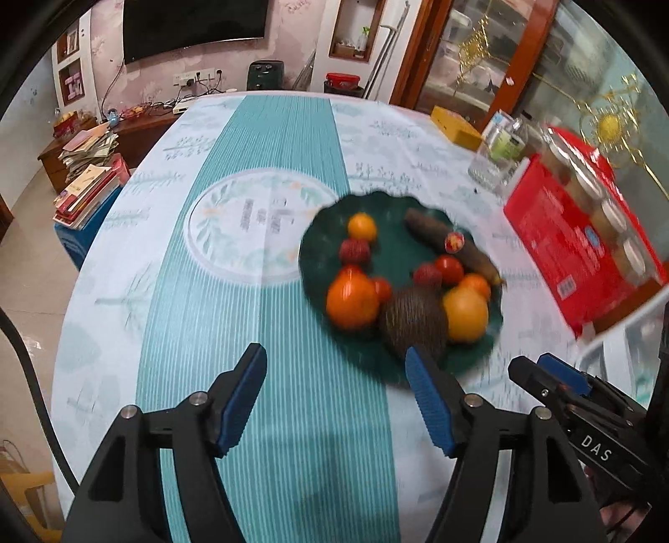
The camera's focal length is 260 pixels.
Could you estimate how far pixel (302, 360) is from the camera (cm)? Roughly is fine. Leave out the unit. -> 22
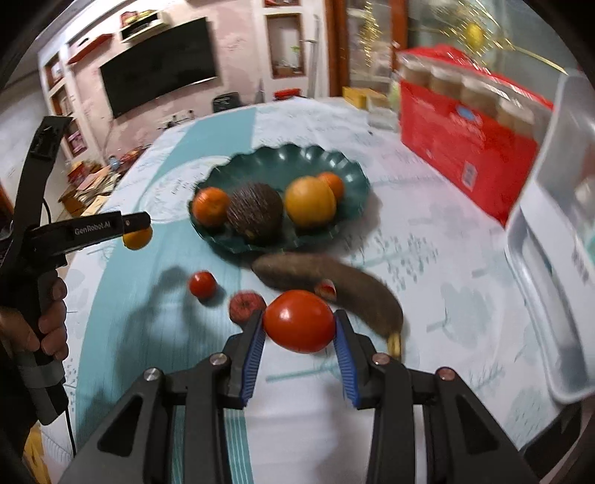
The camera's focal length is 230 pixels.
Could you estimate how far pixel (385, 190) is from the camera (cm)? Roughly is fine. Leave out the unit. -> 30
